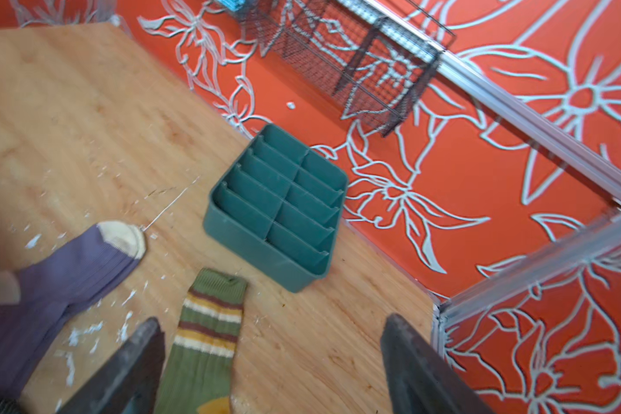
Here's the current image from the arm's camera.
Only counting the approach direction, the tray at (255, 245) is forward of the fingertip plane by 31.8 cm.
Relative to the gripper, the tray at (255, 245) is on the left.
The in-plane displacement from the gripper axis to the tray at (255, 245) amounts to 2.7 cm left and 24.7 cm down.
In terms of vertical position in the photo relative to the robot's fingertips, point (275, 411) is further down.
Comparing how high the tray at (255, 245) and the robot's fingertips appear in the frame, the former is higher.
